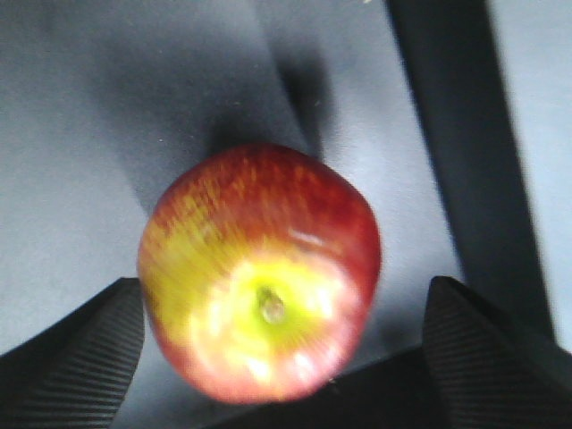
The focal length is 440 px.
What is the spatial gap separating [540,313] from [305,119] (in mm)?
106

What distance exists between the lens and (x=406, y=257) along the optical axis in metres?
0.206

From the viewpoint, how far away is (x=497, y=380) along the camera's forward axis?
87 millimetres

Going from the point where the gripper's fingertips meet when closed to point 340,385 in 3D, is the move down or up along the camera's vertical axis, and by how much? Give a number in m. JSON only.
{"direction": "down", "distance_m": 0.061}

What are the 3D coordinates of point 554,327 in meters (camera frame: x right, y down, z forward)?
(0.084, 0.038, 0.138)

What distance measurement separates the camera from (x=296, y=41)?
0.167 meters

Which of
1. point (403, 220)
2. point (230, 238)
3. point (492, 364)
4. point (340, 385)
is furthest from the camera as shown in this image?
point (340, 385)

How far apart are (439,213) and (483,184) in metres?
0.046

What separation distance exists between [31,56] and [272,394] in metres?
0.142

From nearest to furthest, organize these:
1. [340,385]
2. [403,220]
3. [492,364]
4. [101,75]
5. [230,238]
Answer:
[492,364], [230,238], [101,75], [403,220], [340,385]

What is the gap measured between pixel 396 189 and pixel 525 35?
89 millimetres

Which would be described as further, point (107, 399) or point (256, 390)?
point (256, 390)

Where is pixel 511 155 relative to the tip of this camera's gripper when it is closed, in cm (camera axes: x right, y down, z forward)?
(6.5, -4.3, 0.5)

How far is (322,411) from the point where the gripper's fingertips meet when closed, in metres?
0.118

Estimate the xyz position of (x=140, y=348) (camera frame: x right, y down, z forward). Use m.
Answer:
(-0.037, 0.039, 0.119)

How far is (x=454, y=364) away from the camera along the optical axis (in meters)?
0.105

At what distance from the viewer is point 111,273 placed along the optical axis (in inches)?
7.77

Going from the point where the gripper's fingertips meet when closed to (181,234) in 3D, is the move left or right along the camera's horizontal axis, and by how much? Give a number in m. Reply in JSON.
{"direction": "left", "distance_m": 0.026}

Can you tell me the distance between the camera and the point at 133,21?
0.526ft

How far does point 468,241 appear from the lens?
0.186 meters

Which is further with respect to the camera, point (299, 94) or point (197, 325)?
point (299, 94)

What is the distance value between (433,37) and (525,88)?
0.043m

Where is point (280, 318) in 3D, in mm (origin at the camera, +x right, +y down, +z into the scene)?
(0, 30, 114)

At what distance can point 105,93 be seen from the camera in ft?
0.553

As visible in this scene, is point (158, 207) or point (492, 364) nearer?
point (492, 364)

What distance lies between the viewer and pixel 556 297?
135mm

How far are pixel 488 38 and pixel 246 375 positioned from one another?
0.356 feet
